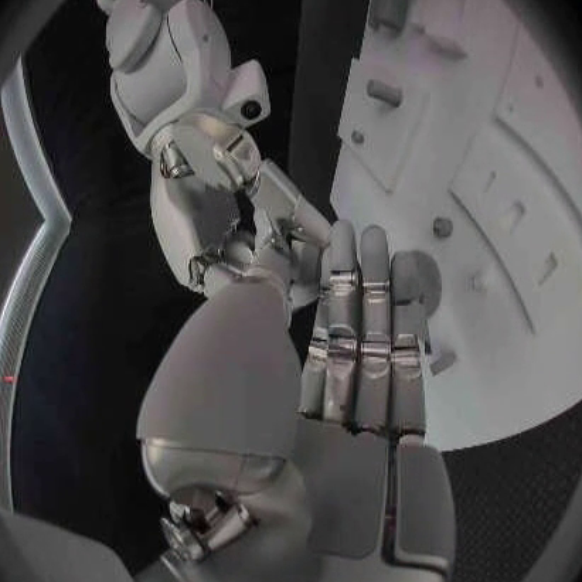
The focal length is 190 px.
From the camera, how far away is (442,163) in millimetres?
119

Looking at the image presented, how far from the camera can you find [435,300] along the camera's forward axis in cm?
15.0

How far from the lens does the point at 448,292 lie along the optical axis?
0.135 metres

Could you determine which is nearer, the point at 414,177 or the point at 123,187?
the point at 414,177

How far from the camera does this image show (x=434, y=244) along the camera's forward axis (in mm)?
145

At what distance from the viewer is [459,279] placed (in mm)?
122

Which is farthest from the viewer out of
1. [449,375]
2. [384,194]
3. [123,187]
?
[123,187]

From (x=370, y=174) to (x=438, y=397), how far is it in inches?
8.64

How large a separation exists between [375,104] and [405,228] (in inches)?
4.71

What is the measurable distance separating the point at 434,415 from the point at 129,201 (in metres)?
1.686

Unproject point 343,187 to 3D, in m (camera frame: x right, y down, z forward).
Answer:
(0.088, -0.140, 0.303)

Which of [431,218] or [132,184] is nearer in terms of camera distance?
[431,218]

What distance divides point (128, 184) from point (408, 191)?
1.659 m

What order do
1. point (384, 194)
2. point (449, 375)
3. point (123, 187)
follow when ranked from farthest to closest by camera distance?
point (123, 187) → point (384, 194) → point (449, 375)

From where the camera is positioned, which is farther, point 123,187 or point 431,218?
point 123,187

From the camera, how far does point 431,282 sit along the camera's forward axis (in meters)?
0.154

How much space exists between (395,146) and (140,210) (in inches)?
56.20

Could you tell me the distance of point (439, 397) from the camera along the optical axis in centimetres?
14.3

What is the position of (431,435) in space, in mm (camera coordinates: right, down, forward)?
(151, 120, 149)

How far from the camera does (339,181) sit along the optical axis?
31.3cm

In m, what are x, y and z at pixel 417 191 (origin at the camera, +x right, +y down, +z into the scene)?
(0.121, -0.078, 0.155)

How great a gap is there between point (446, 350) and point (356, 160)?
0.228 m

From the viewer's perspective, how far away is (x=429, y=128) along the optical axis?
12.2 centimetres
